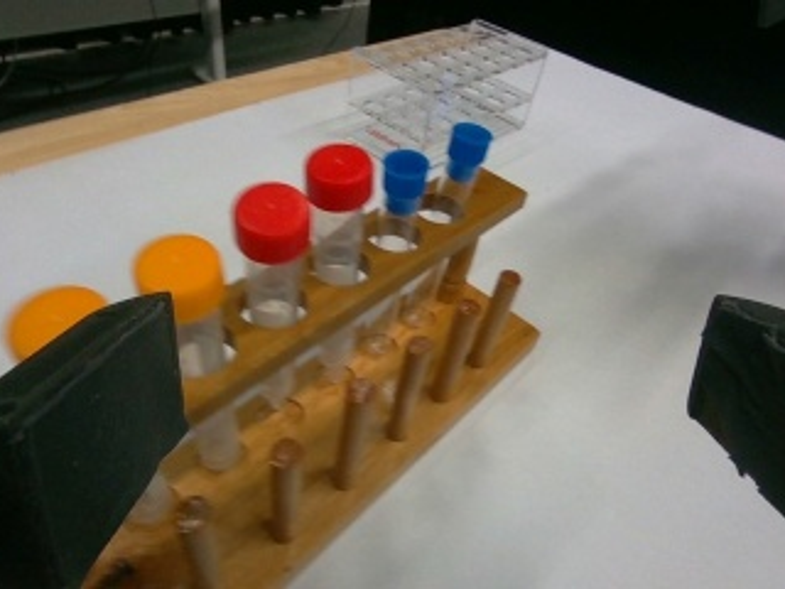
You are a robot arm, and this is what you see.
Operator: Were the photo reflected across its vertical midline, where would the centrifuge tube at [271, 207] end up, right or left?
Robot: Right
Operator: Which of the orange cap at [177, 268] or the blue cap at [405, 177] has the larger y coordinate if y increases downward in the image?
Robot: The orange cap
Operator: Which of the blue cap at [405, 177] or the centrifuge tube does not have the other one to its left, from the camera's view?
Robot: The centrifuge tube
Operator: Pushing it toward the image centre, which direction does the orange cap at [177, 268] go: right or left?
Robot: Right
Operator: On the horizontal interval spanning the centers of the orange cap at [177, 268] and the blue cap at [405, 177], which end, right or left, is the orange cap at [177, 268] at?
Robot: Left
